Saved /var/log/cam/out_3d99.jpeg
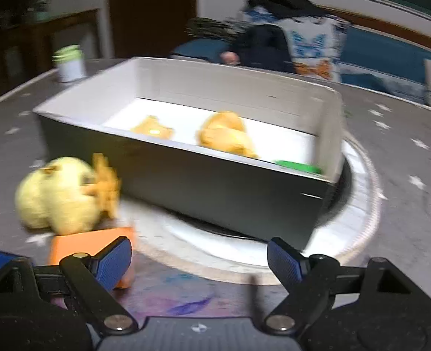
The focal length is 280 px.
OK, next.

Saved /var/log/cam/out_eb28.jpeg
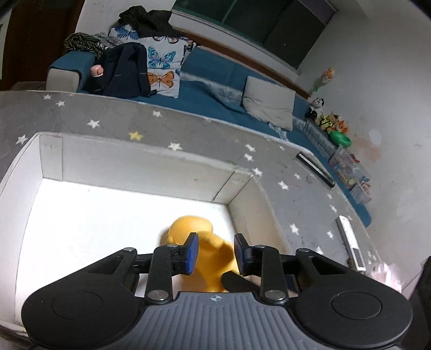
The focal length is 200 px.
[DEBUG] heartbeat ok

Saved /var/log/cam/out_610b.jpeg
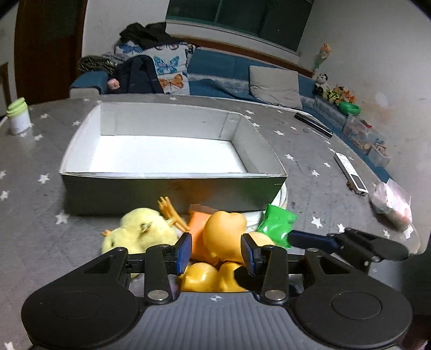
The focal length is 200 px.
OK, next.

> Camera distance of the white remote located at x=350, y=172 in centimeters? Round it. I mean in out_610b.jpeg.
44 cm, roughly.
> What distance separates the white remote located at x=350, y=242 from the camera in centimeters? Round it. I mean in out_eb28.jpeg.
Close to 39 cm.
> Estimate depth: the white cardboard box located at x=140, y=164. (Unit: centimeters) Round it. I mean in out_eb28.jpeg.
Depth: 21 cm.
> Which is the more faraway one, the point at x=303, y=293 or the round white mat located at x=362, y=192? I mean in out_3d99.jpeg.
The farther one is the round white mat located at x=362, y=192.
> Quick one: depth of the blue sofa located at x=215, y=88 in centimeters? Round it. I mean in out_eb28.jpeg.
Depth: 165 cm.
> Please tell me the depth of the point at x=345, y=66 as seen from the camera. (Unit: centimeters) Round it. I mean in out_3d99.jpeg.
Depth: 157 cm.
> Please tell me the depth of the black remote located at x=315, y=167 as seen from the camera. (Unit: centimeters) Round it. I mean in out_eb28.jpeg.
It's roughly 59 cm from the lens.
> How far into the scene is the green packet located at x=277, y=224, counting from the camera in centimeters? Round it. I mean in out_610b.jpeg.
It's 25 cm away.
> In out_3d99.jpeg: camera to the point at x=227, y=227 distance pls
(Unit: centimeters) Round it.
It's roughly 22 cm from the lens.
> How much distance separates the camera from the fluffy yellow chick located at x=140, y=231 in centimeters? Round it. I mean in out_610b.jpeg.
The camera is 17 cm from the fluffy yellow chick located at x=140, y=231.
